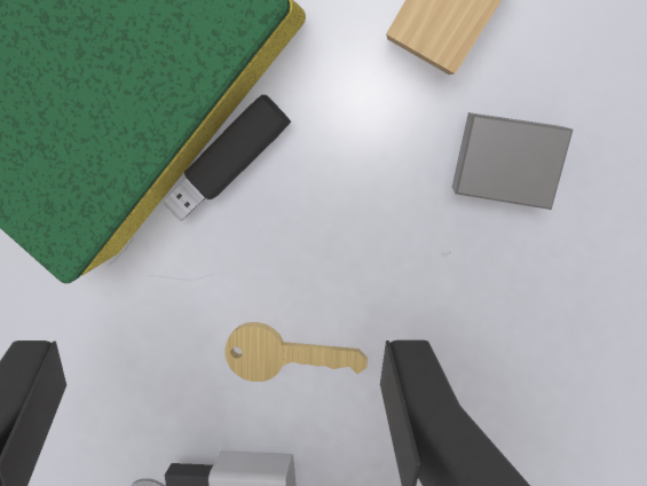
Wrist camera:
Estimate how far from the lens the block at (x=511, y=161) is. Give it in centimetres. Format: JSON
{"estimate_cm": 16.4}
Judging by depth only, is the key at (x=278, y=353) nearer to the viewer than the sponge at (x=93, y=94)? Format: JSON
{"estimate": false}
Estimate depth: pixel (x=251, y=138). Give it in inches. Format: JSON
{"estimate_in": 6.8}
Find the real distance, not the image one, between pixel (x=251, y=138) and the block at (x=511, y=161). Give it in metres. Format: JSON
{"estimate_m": 0.072}
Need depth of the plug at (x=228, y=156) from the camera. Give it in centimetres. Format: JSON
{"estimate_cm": 17.4}
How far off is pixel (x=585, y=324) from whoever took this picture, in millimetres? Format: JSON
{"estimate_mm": 186}
